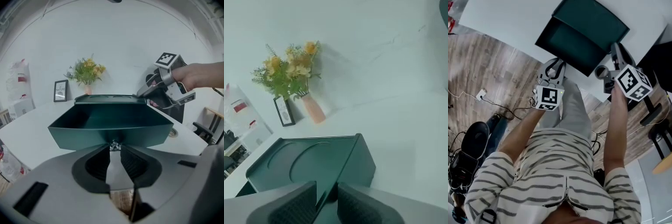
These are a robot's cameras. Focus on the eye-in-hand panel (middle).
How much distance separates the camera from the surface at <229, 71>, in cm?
84.9 cm

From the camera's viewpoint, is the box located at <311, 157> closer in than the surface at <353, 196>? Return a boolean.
false

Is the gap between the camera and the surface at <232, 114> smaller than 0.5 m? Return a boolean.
false

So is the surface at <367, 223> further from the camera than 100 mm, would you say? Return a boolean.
false

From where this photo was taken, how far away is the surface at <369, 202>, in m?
0.060 m

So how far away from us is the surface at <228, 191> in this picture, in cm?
30.2 cm

